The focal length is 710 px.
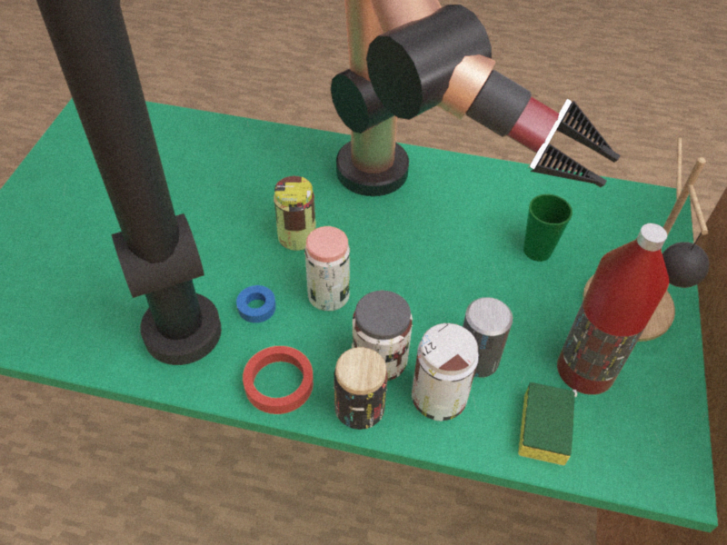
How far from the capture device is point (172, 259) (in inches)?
36.81

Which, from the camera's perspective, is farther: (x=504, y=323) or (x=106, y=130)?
(x=504, y=323)

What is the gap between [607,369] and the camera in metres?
1.008

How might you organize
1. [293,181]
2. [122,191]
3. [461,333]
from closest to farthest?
[122,191] < [461,333] < [293,181]

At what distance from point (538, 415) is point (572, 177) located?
1.120 feet

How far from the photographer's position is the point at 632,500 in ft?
3.164

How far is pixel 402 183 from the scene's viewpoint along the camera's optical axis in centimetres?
132.3

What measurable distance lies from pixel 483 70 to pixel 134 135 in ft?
1.319

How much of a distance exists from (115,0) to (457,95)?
390 mm

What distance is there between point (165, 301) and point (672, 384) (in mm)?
756

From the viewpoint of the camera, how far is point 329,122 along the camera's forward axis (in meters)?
2.761

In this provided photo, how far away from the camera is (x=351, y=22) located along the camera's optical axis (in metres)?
1.099

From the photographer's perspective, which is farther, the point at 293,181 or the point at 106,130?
the point at 293,181

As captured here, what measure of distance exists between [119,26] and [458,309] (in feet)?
2.255

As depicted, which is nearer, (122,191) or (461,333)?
(122,191)

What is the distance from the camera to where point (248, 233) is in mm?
1254

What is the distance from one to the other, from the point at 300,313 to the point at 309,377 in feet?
0.444

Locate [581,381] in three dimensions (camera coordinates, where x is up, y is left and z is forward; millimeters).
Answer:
(-160, -319, 1047)

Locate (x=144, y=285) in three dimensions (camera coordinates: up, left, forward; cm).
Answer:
(-1.7, 28.7, 93.7)

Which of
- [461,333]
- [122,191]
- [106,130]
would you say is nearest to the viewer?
[106,130]

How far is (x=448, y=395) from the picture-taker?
38.18 inches

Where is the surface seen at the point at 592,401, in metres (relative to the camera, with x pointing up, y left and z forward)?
(-0.192, -0.338, 1.057)

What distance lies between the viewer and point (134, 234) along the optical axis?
0.881 metres
